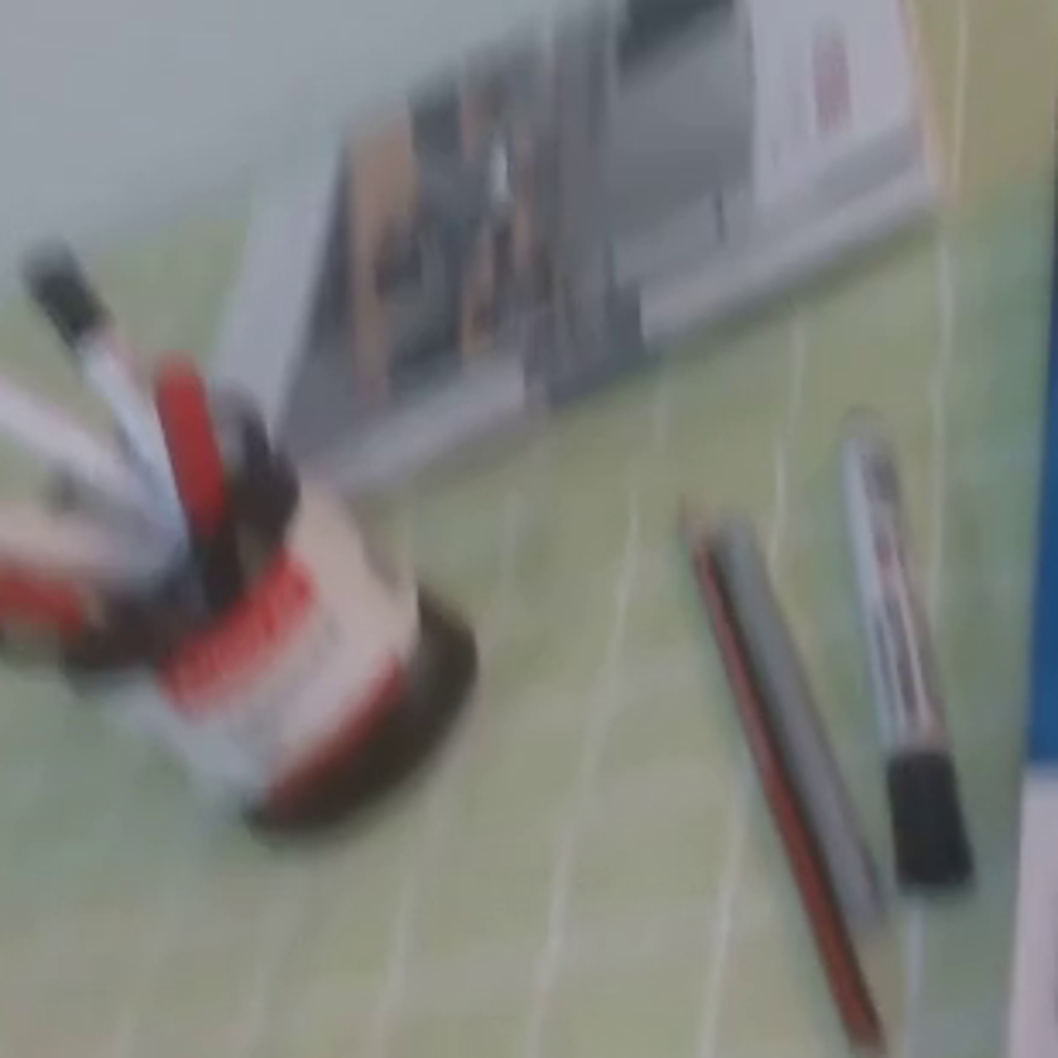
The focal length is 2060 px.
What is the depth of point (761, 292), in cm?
56.8
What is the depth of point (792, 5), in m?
0.642
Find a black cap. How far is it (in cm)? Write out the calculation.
Pixel: (929, 840)
Opposite edges: (920, 753), (937, 889)
Apparent span = √((937 − 920)² + (889 − 753)²) = 137 px
True span ≈ 2.8 cm
Distance = focal length × true span ÷ apparent span = 2060 × 2.8 ÷ 137 = 42.1 cm
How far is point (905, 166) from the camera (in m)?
0.556
